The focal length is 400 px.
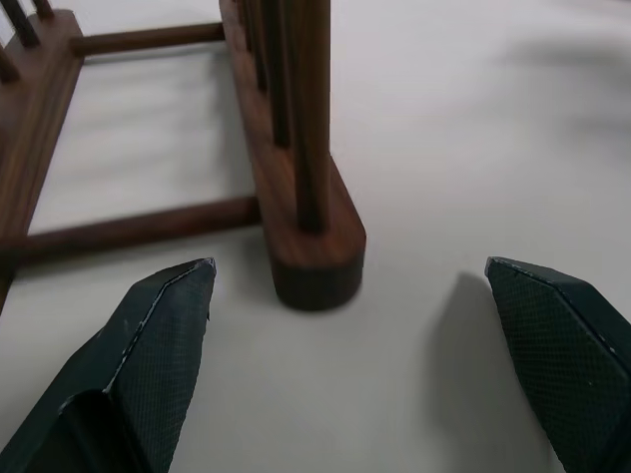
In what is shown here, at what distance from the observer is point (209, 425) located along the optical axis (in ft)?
0.27

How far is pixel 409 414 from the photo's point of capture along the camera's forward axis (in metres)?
0.09

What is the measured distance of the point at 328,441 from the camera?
81 mm

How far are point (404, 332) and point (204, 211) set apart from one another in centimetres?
6.7

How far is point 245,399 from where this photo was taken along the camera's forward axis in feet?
0.28

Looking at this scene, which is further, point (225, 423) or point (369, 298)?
point (369, 298)

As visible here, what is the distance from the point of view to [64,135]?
0.17 metres

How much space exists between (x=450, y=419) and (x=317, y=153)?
0.06 meters

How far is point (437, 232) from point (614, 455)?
70mm

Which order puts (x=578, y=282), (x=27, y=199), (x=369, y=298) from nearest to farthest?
(x=578, y=282), (x=369, y=298), (x=27, y=199)

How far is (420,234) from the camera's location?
0.12 metres

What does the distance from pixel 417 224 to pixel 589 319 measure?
0.06m

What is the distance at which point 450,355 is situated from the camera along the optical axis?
9.5 centimetres

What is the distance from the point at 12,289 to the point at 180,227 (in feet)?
0.16

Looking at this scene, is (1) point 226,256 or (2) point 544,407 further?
(1) point 226,256

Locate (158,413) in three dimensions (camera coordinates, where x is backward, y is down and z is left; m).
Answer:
(-0.067, 0.030, 0.027)

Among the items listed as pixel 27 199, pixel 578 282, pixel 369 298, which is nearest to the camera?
pixel 578 282

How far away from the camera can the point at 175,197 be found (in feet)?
0.44

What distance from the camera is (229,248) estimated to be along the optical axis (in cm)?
11.7

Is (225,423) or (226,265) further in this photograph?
(226,265)

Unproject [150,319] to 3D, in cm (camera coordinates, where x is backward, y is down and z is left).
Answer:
(-6.6, 1.4, 2.8)

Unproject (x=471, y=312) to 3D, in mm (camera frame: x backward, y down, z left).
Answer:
(-102, 20, -41)
